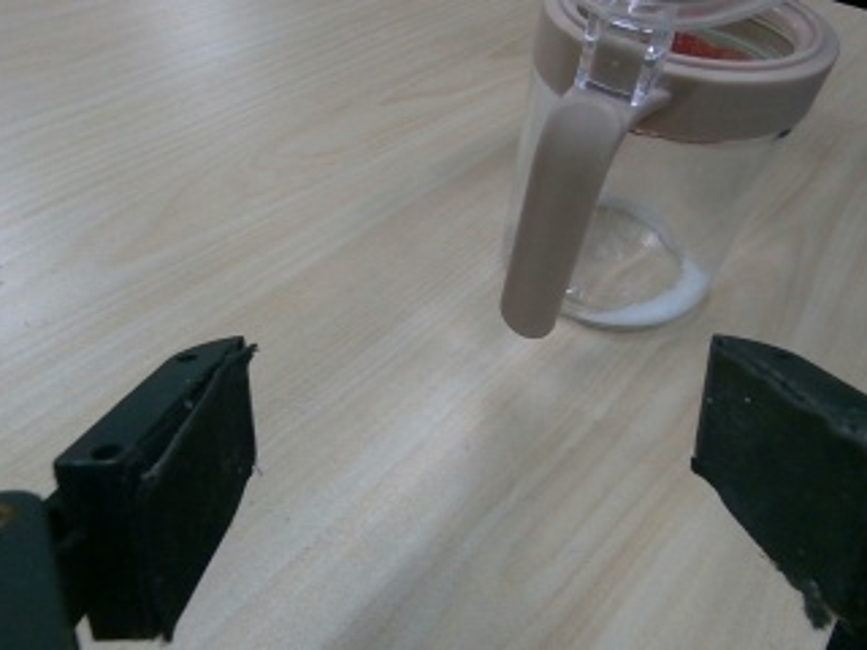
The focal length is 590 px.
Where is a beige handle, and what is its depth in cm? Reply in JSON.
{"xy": [591, 117], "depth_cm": 13.3}
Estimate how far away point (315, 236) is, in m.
0.24
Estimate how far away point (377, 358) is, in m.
0.20
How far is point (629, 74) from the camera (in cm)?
13.3
